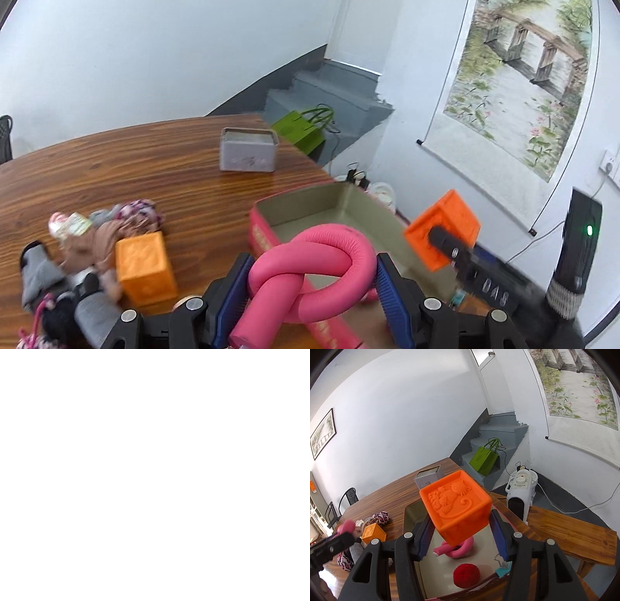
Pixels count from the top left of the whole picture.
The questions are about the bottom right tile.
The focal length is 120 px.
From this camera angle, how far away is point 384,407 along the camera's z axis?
129.9 centimetres

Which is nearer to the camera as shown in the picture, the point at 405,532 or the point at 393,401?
the point at 405,532

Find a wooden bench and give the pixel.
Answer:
(571, 533)

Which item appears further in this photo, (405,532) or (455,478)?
(405,532)

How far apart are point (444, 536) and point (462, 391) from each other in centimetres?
205.4

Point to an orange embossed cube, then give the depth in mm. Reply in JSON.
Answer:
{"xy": [457, 506], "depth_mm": 99}

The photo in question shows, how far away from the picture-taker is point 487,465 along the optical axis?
1.12 m

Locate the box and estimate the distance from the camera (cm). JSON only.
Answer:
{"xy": [411, 519], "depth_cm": 27.6}

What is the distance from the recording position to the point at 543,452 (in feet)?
3.17

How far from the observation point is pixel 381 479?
1.76 metres

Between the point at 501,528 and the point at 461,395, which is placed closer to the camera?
the point at 501,528

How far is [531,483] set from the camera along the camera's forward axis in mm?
493

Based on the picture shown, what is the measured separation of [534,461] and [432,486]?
136.3cm

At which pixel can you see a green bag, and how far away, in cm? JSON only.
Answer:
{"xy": [484, 460], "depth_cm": 109.8}

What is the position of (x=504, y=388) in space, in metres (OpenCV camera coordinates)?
(0.542, -1.185, 1.107)

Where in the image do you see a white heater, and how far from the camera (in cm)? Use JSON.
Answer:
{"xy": [520, 492], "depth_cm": 42.3}

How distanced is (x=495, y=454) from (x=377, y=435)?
179.0 cm

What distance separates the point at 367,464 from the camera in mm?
1584

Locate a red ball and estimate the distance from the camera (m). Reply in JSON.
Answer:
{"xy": [466, 575], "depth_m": 0.123}

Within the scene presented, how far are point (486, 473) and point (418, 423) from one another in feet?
4.22

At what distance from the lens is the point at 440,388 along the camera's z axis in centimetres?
141.4

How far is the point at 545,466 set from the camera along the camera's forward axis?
1009 mm

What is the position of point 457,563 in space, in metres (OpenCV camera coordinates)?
(-0.009, 0.146, 0.175)
